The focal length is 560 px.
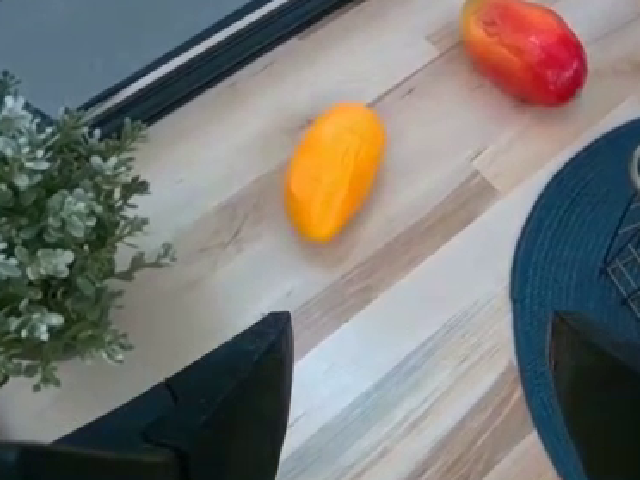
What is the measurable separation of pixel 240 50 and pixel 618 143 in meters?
0.320

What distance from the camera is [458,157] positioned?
0.431 meters

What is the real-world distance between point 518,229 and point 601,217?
2.51 inches

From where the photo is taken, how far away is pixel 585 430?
8.7 cm

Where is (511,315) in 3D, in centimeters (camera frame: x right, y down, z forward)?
(13.4, 5.3, 37.8)

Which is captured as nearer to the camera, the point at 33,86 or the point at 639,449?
the point at 639,449

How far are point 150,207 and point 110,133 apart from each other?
0.232 feet

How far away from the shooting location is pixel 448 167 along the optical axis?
42.7 cm

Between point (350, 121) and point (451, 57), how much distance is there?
0.137 meters

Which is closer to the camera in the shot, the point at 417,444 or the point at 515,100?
the point at 417,444

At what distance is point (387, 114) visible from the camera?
451 millimetres

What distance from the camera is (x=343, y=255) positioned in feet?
1.332

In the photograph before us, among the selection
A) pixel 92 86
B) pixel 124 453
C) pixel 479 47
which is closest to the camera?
pixel 124 453

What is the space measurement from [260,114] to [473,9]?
19.2 centimetres

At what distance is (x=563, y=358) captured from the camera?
9.6 centimetres

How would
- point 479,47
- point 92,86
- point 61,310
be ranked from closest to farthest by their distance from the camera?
point 61,310 → point 479,47 → point 92,86

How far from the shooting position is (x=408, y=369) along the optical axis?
0.370 meters

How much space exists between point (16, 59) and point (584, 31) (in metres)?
1.619

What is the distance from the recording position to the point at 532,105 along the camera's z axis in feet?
1.459

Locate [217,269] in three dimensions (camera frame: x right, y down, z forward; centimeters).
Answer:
(-7.2, 2.1, 40.9)

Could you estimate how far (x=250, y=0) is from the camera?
5.365 feet

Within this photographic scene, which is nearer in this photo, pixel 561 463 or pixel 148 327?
pixel 561 463

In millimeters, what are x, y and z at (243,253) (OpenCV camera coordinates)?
(-55, 10, 413)
